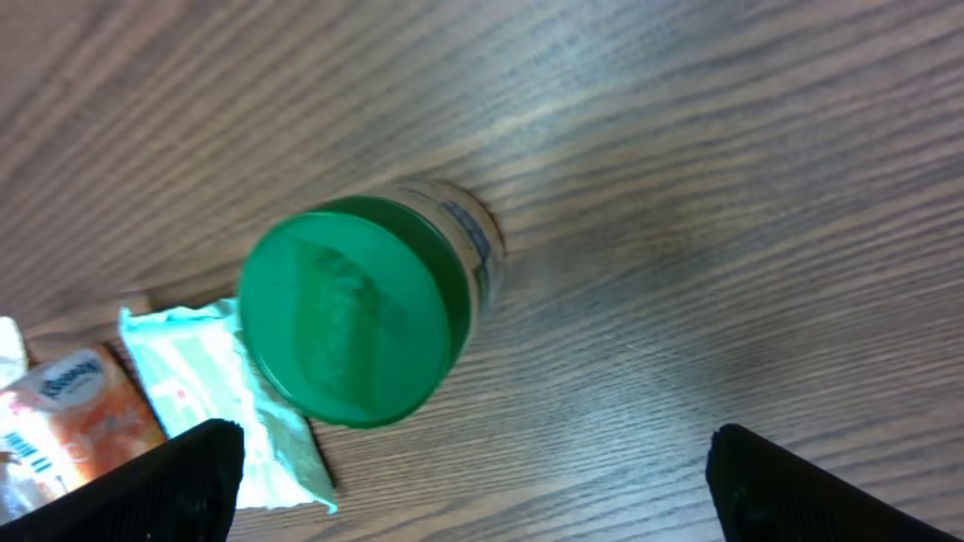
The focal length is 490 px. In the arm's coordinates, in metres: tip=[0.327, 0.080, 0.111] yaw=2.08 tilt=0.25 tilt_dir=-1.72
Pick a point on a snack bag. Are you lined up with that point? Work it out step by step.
Snack bag: pixel (79, 423)
Where the gripper would land: (535, 277)
Offset right in the picture ~ -0.220 m
Offset up in the picture ~ -0.080 m
Picture right, in the arm's axes = (cos(yaw), sin(yaw)) = (cos(2.08), sin(2.08)) = (-0.487, 0.873)
Picture up, in the arm's axes = (-sin(yaw), cos(yaw)) = (-0.873, -0.487)
Move = offset right * picture right + offset up * picture up = -0.220 * (-0.487, 0.873) + (-0.080) * (-0.873, -0.487) = (0.177, -0.153) m
Target = tip + move = (0.327, 0.080) + (0.177, -0.153) = (0.504, -0.073) m
Length of the move = sqrt(0.177**2 + (-0.153)**2) = 0.234 m
Lined up (within 0.02 m)? 0.234 >= 0.02, so no
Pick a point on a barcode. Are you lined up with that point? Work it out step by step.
Barcode: pixel (27, 452)
Where the gripper would land: (535, 277)
Offset right in the picture ~ -0.235 m
Offset up in the picture ~ -0.089 m
Picture right, in the arm's axes = (cos(yaw), sin(yaw)) = (cos(2.08), sin(2.08)) = (-0.487, 0.873)
Picture up, in the arm's axes = (-sin(yaw), cos(yaw)) = (-0.873, -0.487)
Move = offset right * picture right + offset up * picture up = -0.235 * (-0.487, 0.873) + (-0.089) * (-0.873, -0.487) = (0.192, -0.162) m
Target = tip + move = (0.327, 0.080) + (0.192, -0.162) = (0.519, -0.082) m
Length of the move = sqrt(0.192**2 + (-0.162)**2) = 0.251 m
Lined up (within 0.02 m)? 0.251 >= 0.02, so no
